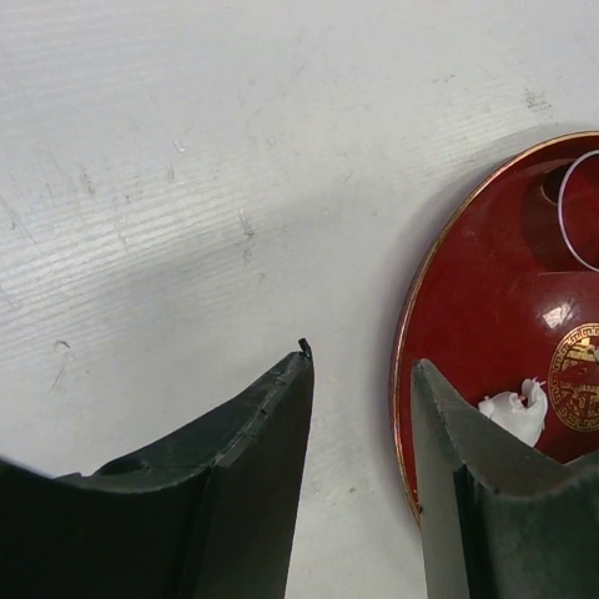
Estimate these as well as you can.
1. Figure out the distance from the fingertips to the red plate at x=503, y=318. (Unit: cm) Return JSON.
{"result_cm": 18.9}
